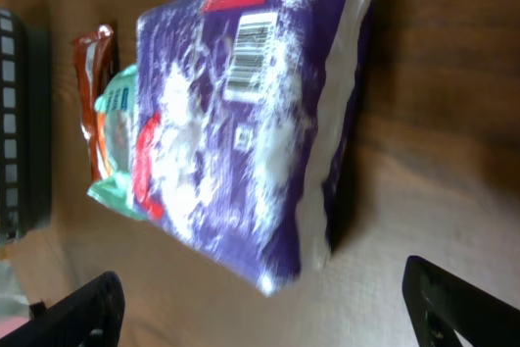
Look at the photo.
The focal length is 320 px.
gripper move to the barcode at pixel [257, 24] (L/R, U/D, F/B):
right by 1 millimeter, then up by 73 millimeters, then forward by 55 millimeters
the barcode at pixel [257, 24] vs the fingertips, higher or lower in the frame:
higher
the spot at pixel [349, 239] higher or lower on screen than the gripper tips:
higher
